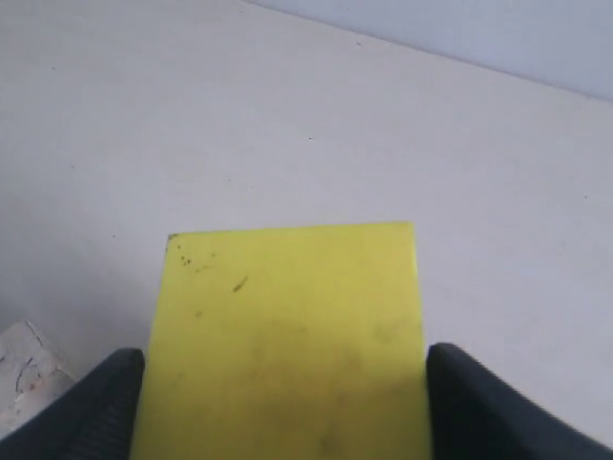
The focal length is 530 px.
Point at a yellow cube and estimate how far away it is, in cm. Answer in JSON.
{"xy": [283, 395], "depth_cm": 10.5}
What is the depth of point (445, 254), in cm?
34.3
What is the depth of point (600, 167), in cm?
37.0
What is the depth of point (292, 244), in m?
0.123
